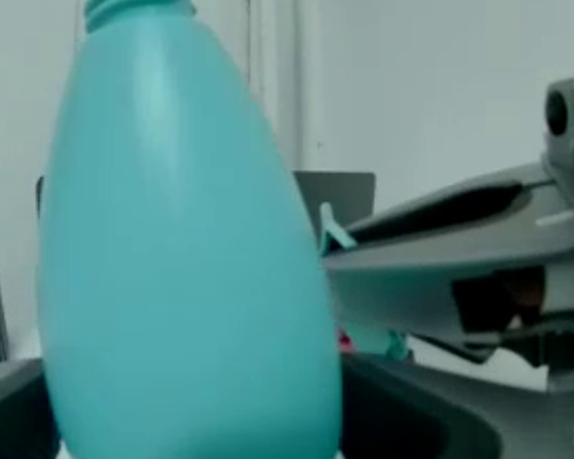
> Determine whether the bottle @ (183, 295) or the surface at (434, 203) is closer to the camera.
bottle @ (183, 295)
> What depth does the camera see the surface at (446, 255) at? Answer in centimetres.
10.0
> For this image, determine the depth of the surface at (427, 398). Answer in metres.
0.058
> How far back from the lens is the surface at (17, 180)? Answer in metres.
0.487
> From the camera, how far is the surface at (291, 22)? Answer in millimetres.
973
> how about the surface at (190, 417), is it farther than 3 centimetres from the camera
yes
